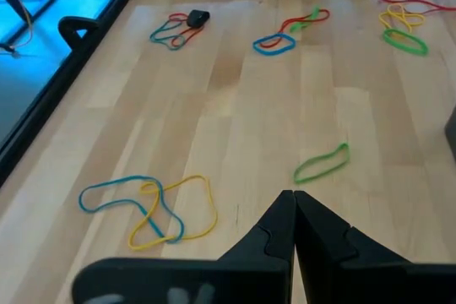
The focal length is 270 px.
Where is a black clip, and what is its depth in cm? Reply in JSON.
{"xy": [199, 16], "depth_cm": 51.1}
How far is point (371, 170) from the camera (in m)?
0.312
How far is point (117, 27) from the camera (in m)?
0.548
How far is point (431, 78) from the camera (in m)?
0.384
